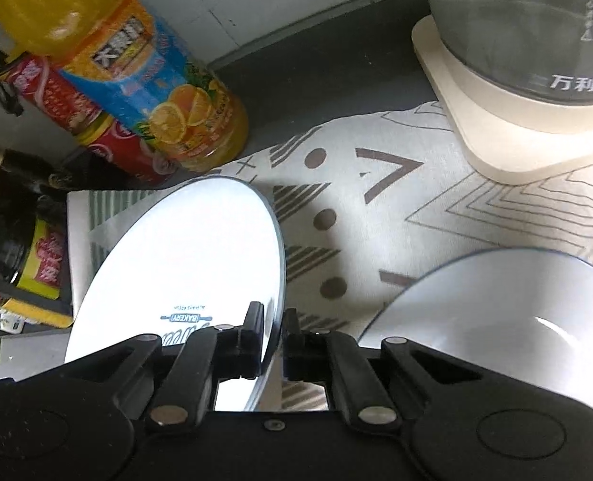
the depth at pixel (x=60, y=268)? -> 0.261 m.
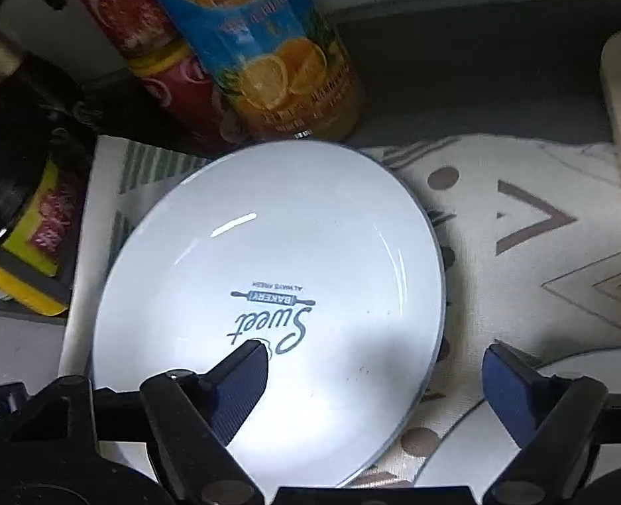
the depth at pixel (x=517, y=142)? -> 0.253 m.
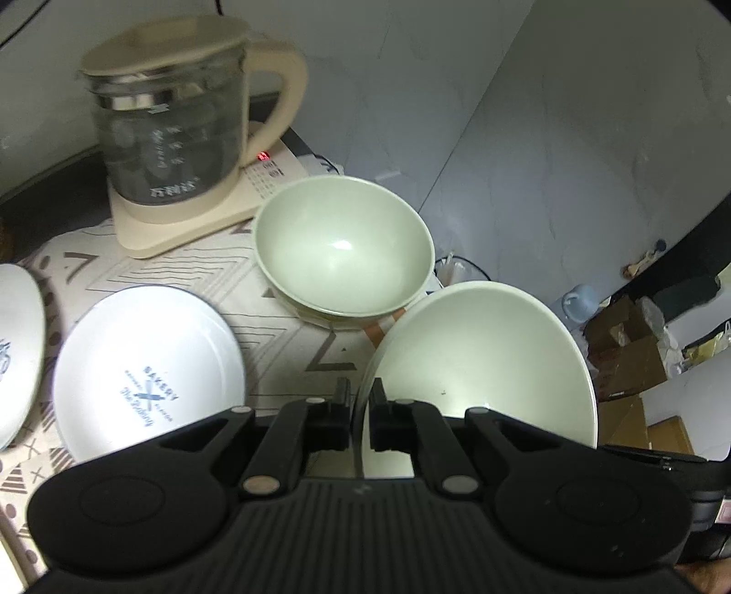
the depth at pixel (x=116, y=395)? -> 0.230 m.
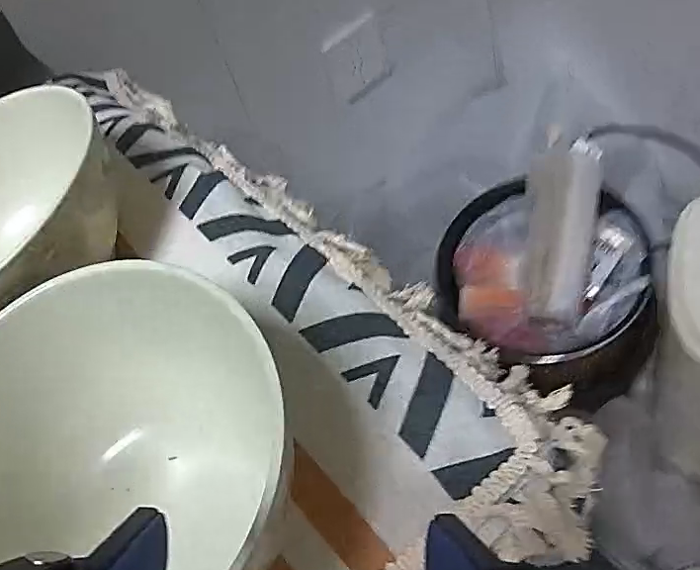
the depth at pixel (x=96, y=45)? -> 0.640 m.
